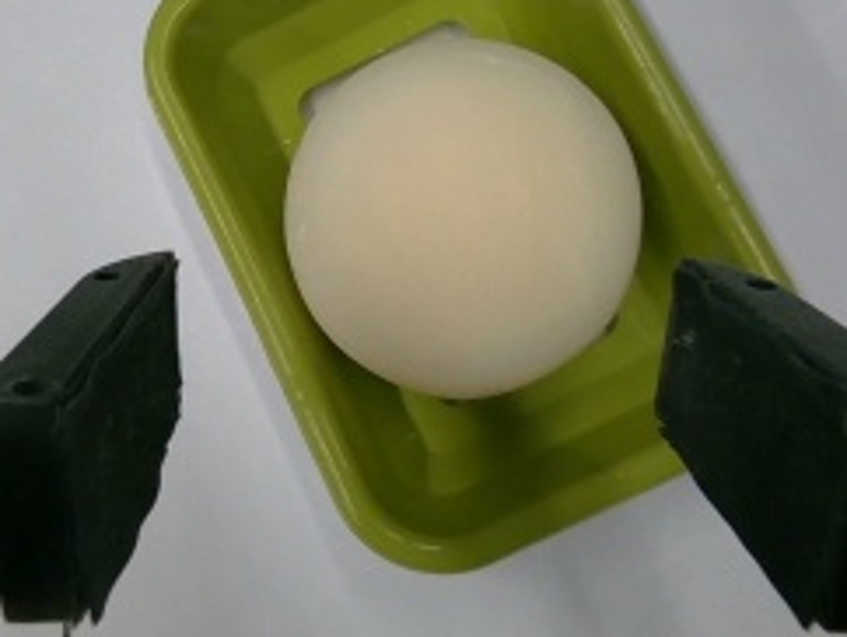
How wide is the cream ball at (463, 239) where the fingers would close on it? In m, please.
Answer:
About 0.064 meters
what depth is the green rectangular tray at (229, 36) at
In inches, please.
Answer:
About 6.5 inches
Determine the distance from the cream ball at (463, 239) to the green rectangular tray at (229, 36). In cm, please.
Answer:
About 7.2 centimeters
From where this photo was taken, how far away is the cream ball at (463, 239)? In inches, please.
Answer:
About 5.2 inches
